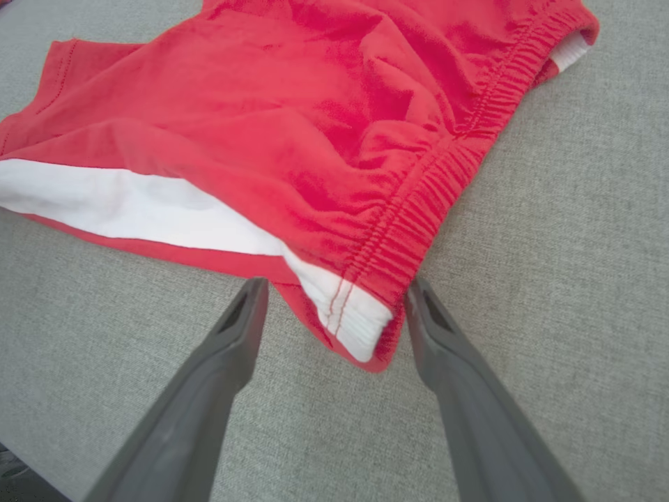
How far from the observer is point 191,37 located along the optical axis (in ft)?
0.713

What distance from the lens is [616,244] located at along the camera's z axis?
12.6 centimetres

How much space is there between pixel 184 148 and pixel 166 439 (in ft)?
0.443

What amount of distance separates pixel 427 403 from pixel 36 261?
217 millimetres

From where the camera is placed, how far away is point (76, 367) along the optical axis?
0.167 metres

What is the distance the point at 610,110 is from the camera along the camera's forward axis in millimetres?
148

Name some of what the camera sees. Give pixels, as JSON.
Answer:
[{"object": "shorts", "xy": [318, 118]}]

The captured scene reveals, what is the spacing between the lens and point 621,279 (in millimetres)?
122

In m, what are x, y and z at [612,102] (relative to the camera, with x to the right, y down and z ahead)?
(0.129, -0.069, 0.149)

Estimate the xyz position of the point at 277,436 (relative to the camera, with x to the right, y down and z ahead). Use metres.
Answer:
(-0.022, 0.072, 0.133)

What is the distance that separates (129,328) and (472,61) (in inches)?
7.93

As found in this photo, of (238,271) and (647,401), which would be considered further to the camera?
(238,271)

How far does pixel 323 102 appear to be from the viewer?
170 mm

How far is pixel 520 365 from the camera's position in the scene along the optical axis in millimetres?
121

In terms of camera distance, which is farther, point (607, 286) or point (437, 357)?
point (607, 286)

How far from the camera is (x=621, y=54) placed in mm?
161

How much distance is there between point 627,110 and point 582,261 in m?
0.080

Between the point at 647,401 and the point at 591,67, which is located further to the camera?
the point at 591,67
